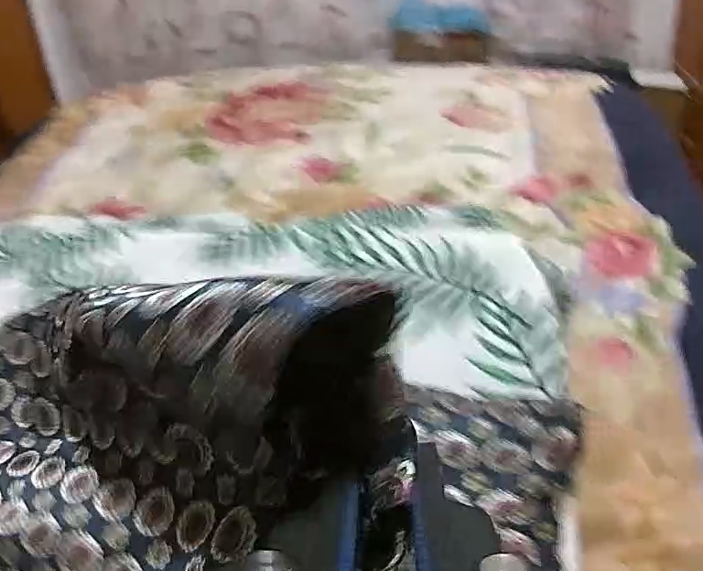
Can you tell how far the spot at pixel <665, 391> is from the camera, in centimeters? Around 53.5 centimeters.
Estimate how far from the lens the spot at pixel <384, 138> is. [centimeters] Around 103.7 centimeters.
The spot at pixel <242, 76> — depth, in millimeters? Around 1368 millimeters.
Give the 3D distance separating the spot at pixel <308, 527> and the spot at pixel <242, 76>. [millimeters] Around 1428 millimeters.
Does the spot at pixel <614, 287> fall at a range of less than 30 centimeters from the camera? No.
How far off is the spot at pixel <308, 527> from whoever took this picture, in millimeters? Around 93 millimeters.
